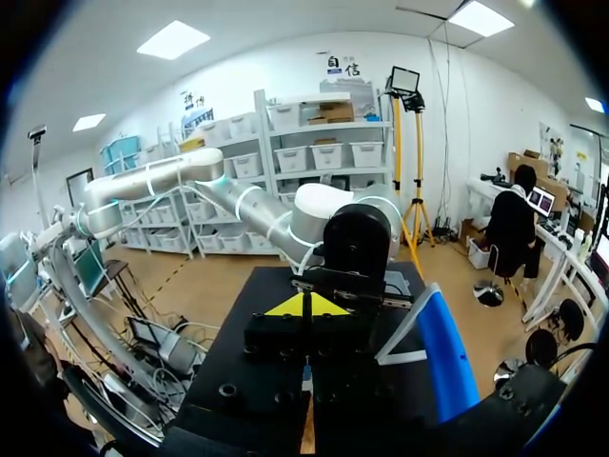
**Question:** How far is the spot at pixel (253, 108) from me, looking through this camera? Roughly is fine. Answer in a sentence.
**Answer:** As far as I can tell, the spot at pixel (253, 108) is 2.1 m from the camera.

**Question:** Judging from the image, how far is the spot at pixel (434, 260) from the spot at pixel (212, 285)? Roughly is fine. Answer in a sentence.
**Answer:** From the spot at pixel (434, 260) to the spot at pixel (212, 285) it is 2.4 m.

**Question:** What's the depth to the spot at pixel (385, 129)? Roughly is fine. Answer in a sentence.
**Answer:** The camera's distance to the spot at pixel (385, 129) comes out to 1.8 m.

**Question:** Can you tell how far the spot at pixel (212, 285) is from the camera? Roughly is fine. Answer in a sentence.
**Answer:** The distance between the lens and the spot at pixel (212, 285) is 1.9 m.

